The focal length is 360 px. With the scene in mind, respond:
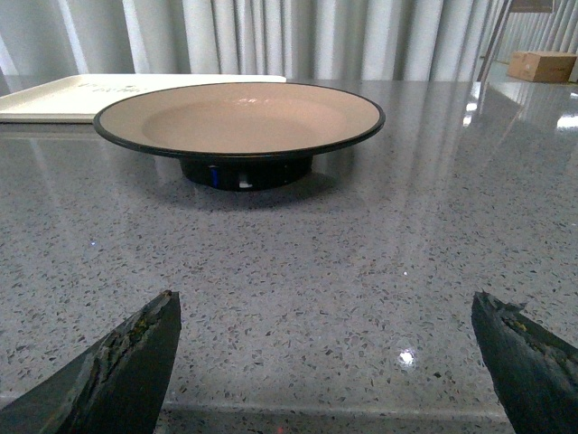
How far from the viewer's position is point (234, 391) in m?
0.13

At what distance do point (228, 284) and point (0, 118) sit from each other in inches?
16.76

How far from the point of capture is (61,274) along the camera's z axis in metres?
0.19

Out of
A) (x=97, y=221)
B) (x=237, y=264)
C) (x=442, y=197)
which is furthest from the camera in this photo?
(x=442, y=197)

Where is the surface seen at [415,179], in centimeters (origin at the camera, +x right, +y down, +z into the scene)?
(10.4, -3.4, 29.4)

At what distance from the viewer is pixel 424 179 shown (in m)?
0.29

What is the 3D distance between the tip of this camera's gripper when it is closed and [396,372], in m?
0.06

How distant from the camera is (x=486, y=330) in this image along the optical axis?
9.4cm

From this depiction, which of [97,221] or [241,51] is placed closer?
[97,221]

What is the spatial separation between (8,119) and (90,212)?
0.948ft

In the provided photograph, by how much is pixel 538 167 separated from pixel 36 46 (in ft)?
2.90

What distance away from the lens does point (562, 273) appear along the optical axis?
0.19 m

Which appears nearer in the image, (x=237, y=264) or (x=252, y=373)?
(x=252, y=373)

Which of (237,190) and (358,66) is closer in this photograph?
(237,190)

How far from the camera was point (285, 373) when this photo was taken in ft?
0.45

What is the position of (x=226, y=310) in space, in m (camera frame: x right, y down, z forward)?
(-0.029, 0.041, 0.167)

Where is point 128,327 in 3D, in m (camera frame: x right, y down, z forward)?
(-0.036, 0.024, 0.080)

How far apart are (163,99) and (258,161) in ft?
0.55

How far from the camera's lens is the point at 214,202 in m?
0.26

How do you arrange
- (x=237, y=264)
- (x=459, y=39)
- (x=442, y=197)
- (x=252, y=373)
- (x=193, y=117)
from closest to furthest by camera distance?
(x=252, y=373) < (x=237, y=264) < (x=442, y=197) < (x=193, y=117) < (x=459, y=39)

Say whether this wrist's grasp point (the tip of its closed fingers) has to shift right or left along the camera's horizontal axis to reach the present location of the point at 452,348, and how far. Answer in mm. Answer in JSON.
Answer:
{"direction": "right", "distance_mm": 60}

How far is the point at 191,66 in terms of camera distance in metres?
0.70

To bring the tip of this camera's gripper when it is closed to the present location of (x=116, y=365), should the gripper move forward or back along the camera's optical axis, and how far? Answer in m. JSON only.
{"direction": "back", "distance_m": 0.031}

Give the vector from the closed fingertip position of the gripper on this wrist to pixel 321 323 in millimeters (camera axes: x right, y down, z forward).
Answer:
(7, 23, 60)

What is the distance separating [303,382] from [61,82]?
0.66 m

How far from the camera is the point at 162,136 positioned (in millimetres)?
286

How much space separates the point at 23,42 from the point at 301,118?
0.69 m
